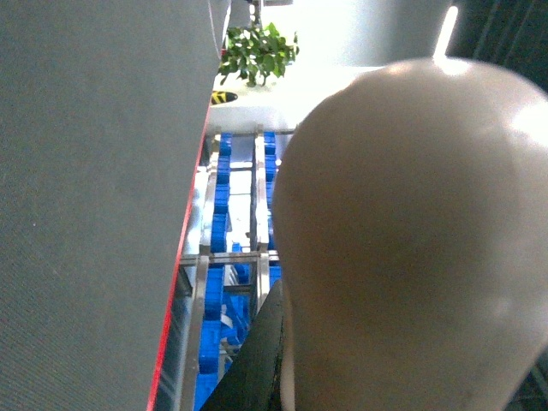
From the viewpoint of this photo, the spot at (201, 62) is 93.0 centimetres away.
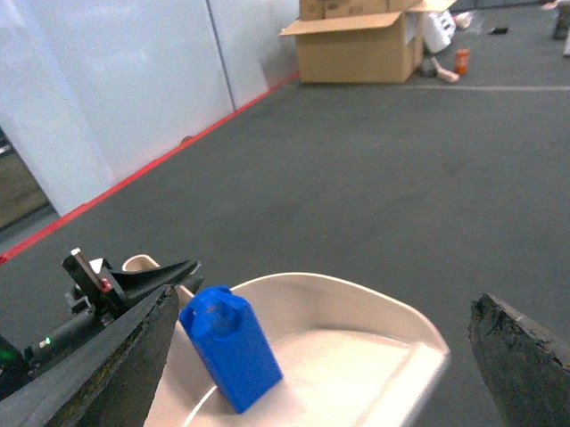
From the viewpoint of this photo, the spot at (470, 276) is 55.2 centimetres away.
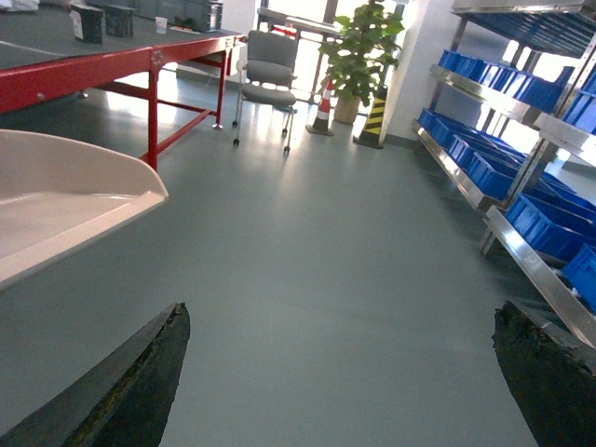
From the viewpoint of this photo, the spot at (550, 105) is 215.2 centimetres away.
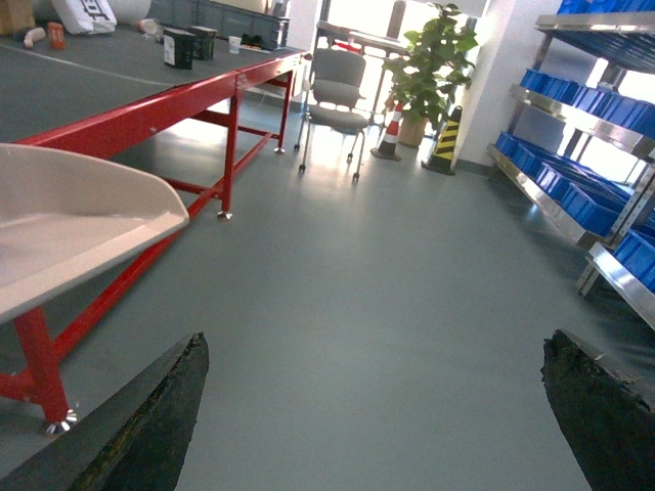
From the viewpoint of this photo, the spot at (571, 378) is 8.8 centimetres away.
